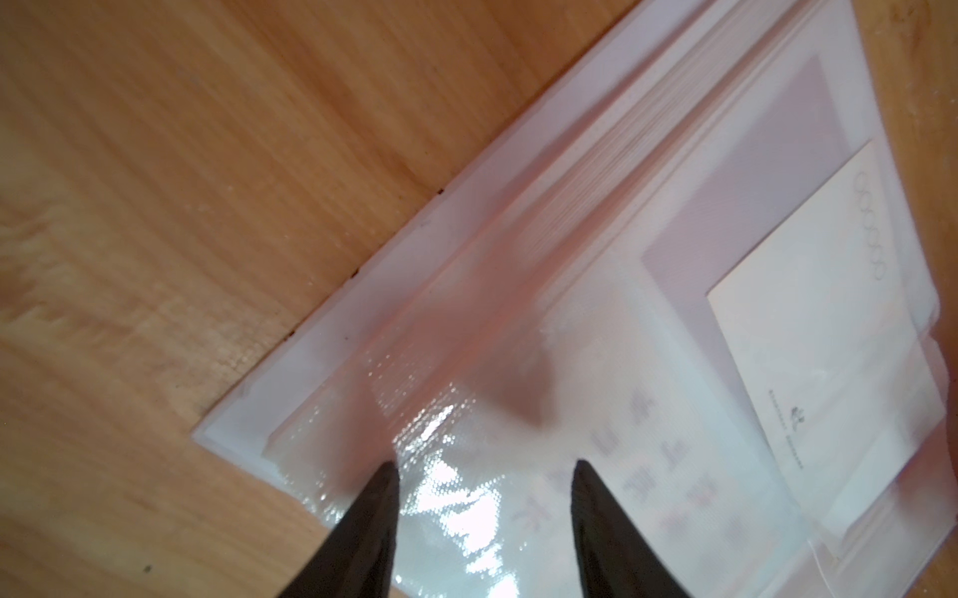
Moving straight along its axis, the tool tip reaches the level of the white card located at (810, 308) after 5.5 centimeters.
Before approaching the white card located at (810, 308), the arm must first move 13.2 centimeters to the right and 2.2 centimeters up.
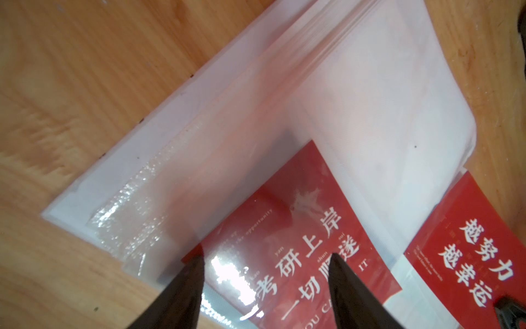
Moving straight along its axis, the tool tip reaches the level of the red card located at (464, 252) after 5.8 centimeters.
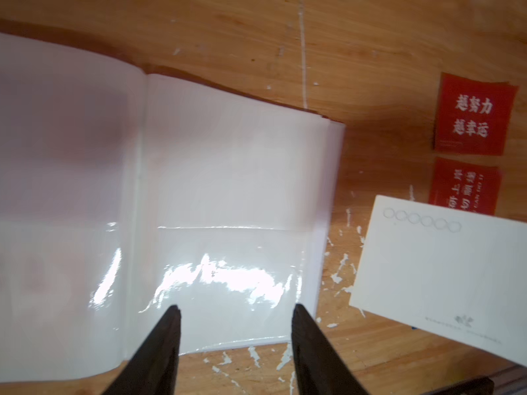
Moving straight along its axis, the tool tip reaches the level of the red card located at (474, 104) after 27.0 centimeters.
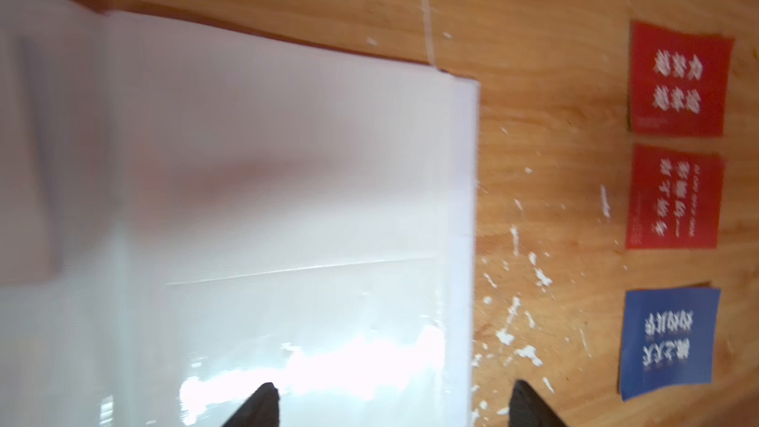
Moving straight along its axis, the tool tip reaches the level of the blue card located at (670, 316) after 19.0 centimeters.
